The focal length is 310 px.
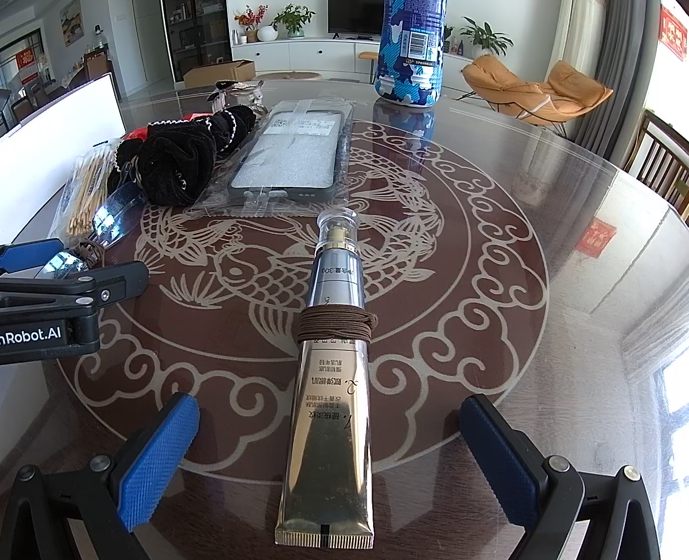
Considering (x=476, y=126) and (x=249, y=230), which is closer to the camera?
(x=249, y=230)

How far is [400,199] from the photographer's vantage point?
0.19 m

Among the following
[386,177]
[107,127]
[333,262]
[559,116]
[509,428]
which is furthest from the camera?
[559,116]

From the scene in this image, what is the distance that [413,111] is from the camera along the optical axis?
1.065 feet

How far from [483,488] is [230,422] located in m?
0.10

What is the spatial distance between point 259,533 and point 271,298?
9.8 centimetres

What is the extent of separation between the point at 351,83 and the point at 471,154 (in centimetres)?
26.0

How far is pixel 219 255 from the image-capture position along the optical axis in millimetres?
154

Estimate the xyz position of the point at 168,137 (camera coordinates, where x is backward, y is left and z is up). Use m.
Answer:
(-0.156, 0.108, 0.092)

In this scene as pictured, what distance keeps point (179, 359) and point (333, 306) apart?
0.229ft

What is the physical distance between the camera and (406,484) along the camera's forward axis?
0.09 metres

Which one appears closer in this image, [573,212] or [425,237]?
[425,237]

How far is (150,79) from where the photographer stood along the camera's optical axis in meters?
2.64

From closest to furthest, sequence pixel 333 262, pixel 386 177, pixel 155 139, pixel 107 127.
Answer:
pixel 333 262 < pixel 155 139 < pixel 386 177 < pixel 107 127

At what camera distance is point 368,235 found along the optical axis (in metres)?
0.17

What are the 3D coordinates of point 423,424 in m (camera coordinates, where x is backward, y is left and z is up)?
(-0.102, -0.030, -0.053)

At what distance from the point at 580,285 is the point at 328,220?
0.534 feet

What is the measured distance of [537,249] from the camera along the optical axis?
173mm

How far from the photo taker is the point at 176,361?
0.370 ft

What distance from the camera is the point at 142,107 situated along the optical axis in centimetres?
40.3

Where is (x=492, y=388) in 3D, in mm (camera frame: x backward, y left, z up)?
(-112, -63, -44)

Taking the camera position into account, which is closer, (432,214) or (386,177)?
(432,214)

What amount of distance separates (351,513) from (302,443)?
0.03m
